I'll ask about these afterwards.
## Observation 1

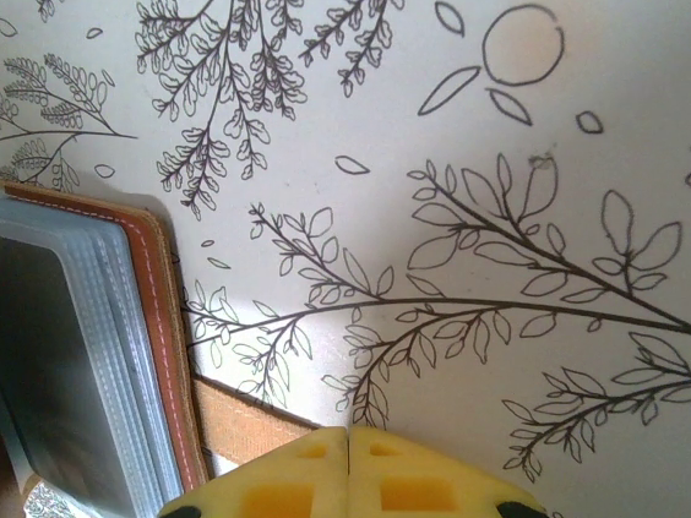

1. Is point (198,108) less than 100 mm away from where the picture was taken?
yes
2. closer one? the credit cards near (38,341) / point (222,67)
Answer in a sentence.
It looks like point (222,67) is nearer.
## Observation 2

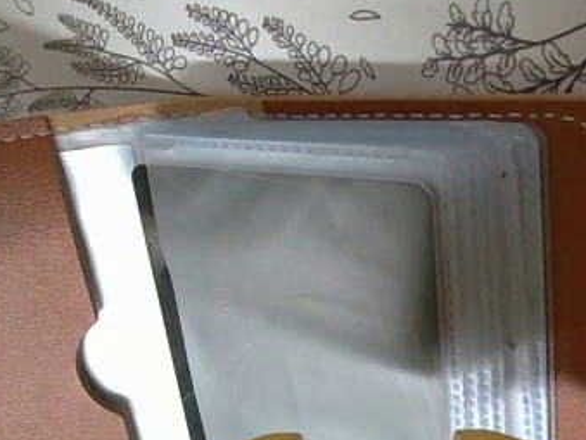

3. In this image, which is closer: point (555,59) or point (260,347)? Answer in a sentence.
Point (555,59) is closest.
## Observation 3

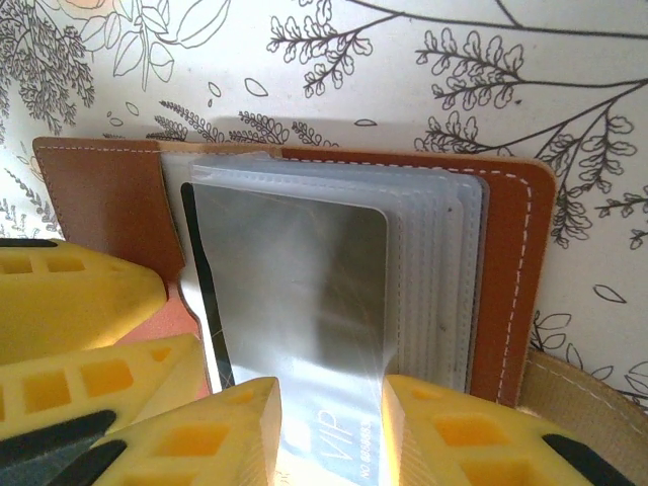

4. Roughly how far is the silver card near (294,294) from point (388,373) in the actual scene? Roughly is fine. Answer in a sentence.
It comes to 28 mm.
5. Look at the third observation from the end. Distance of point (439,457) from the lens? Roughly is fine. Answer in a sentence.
The depth is 75 mm.
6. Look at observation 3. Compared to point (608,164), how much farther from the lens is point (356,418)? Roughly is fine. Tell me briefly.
34 mm, approximately.
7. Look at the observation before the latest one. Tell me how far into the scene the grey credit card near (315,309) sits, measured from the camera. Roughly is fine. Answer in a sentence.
It's 110 mm away.
